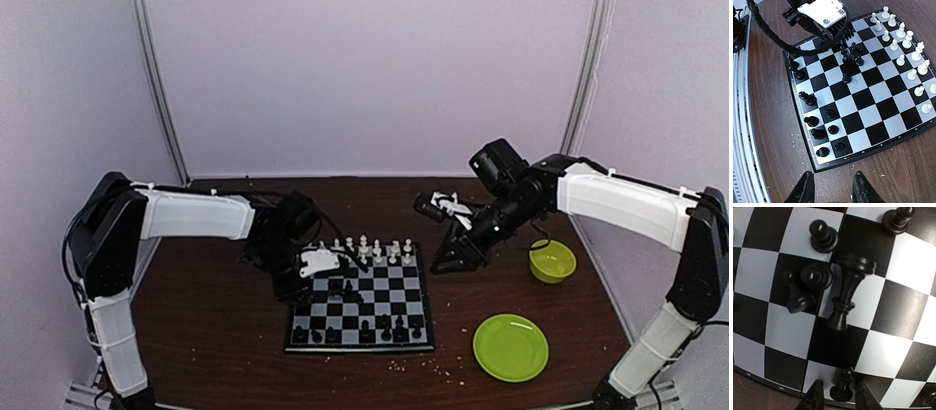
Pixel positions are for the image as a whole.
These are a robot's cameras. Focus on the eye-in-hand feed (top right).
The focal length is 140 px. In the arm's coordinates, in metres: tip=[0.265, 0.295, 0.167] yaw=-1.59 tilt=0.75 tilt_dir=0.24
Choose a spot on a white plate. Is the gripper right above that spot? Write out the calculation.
White plate: at (821, 8)
Going straight down, the gripper lands at: (852, 158)
Offset right in the image ≈ -0.017 m
Offset up in the image ≈ 0.201 m
Image right, in the arm's axes = (cos(yaw), sin(yaw)) = (cos(-1.59), sin(-1.59)) = (-0.019, -1.000)
Image up, in the arm's axes = (-sin(yaw), cos(yaw)) = (1.000, -0.019)
Move = offset right × image right + offset up × image up = -0.017 × (-0.019, -1.000) + 0.201 × (1.000, -0.019) = (0.201, 0.013) m
Goal = tip + move = (0.265, 0.295) + (0.201, 0.013) = (0.466, 0.308) m
Distance to move = √(0.201² + 0.013²) = 0.201 m
Lined up (within 0.02 m)? 0.201 ≥ 0.02, so no
